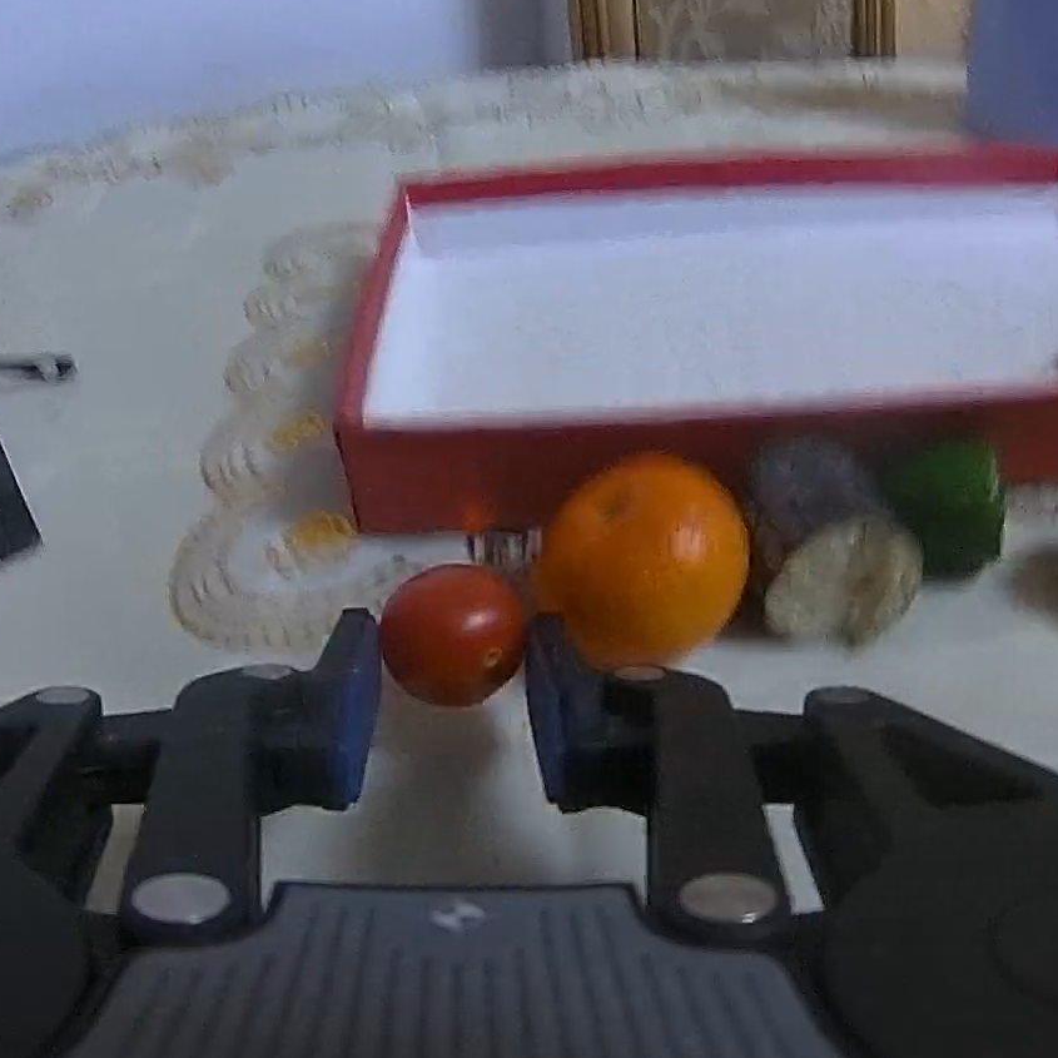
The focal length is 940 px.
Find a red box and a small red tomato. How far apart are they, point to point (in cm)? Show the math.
Red box: pixel (734, 447), depth ~ 20.6 cm
Small red tomato: pixel (452, 635), depth ~ 14.6 cm
Gap in the image plane ~ 6.9 cm
Depth gap = 20.6 - 14.6 = 6.0 cm
Straight-line distance = sqrt(gap in the image plane**2 + depth gap**2) = sqrt(6.9**2 + 6.0**2) = 9.1 cm
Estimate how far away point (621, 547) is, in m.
0.174
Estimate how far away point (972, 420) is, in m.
0.200
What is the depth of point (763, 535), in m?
0.185
